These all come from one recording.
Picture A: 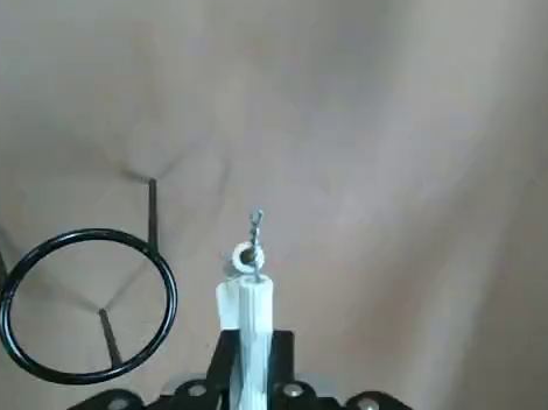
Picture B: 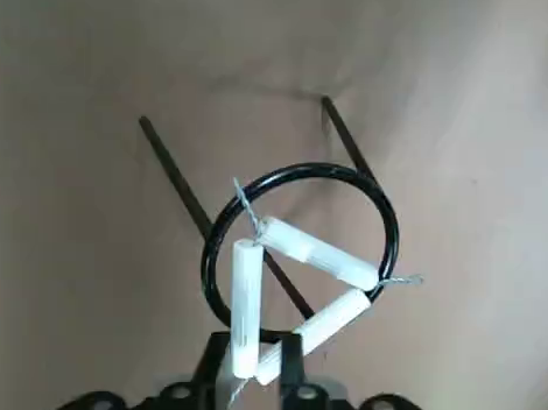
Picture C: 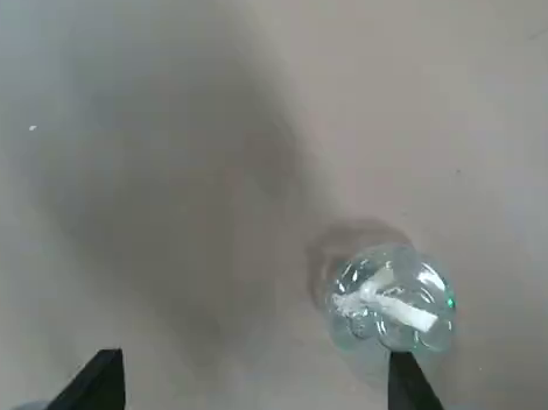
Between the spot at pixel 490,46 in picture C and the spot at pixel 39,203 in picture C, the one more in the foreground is the spot at pixel 39,203 in picture C.
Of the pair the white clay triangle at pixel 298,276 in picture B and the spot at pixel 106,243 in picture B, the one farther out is the white clay triangle at pixel 298,276 in picture B.
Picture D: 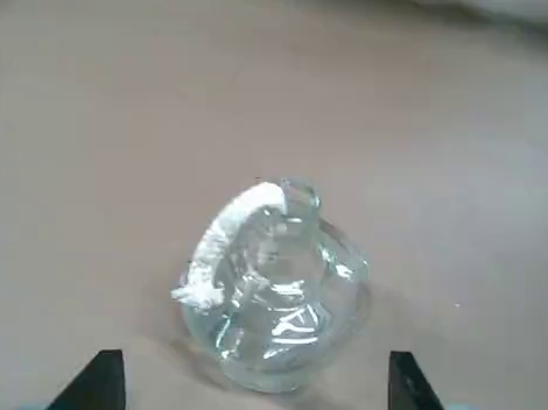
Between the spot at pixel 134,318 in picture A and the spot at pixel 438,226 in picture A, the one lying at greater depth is the spot at pixel 438,226 in picture A.
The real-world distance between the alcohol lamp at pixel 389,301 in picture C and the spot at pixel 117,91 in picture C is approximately 0.218 m.
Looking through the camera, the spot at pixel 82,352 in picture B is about 0.313 m away.
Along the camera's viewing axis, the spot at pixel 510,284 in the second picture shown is 0.404 m out.
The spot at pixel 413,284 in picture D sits 0.245 m from the camera.
